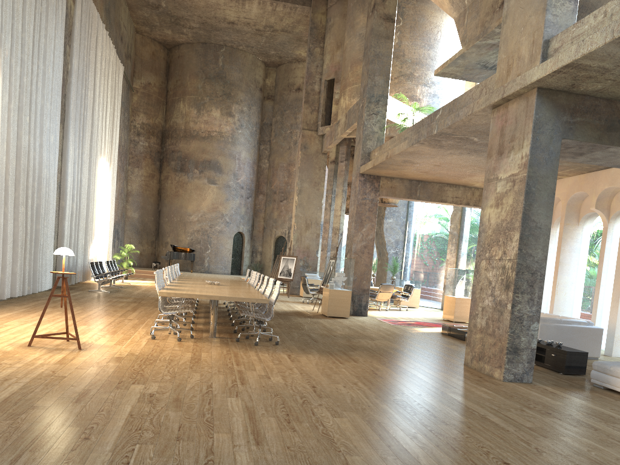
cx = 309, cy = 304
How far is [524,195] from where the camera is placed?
22.8 ft

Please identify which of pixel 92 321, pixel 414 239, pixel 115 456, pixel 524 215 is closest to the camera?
pixel 115 456

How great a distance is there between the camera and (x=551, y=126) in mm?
6915

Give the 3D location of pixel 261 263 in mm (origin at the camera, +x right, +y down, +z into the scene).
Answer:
(-2691, -2285, 29383)

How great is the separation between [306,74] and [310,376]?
17378 mm

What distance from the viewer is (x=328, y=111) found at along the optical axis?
22.2 meters

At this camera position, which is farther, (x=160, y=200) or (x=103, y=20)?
(x=160, y=200)

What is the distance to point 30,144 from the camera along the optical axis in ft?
38.1

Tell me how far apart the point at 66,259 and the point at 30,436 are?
12.8m

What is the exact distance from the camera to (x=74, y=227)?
1593cm

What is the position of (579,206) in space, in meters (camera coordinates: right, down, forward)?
(6.30, -2.29, 12.46)

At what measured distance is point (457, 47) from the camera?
58.7 feet

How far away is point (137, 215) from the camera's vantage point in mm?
26625

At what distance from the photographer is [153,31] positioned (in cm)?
2515

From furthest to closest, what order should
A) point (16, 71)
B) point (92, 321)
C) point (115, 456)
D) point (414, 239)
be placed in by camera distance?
point (414, 239) → point (16, 71) → point (92, 321) → point (115, 456)

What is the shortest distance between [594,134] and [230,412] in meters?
5.98

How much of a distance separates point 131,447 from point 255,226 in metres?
26.1

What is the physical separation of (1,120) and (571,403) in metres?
10.6

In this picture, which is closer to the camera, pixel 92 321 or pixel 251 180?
pixel 92 321

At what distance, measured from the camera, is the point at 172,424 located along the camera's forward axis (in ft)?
13.8

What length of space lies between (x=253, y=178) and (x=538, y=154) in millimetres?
22638

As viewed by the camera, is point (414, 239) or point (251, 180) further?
point (414, 239)

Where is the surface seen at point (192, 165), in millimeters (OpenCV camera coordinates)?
(-5834, -6915, 26498)
